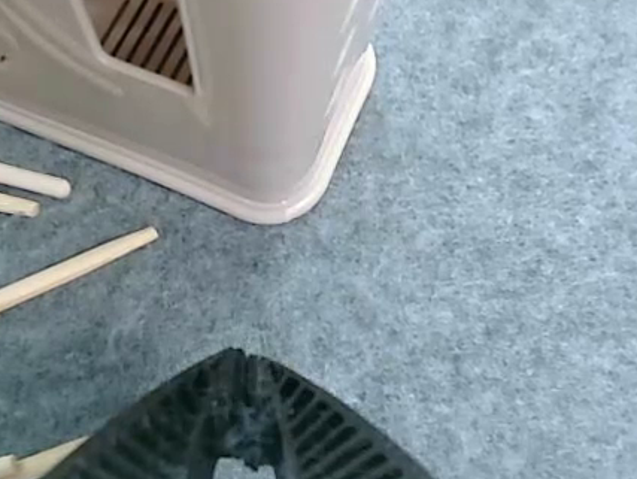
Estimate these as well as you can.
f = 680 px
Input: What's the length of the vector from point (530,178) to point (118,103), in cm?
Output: 11cm
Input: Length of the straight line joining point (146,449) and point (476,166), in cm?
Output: 13cm
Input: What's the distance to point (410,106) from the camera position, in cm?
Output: 20cm
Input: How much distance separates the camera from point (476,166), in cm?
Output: 20cm
